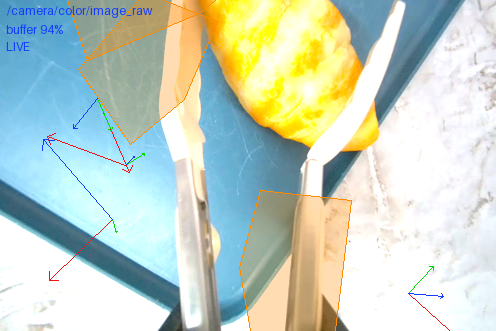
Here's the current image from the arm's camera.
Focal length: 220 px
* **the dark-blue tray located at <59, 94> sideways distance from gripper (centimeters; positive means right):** -11.4
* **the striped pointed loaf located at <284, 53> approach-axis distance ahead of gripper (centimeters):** 5.6
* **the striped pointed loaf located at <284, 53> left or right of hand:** right
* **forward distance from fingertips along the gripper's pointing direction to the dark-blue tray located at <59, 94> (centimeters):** 7.9
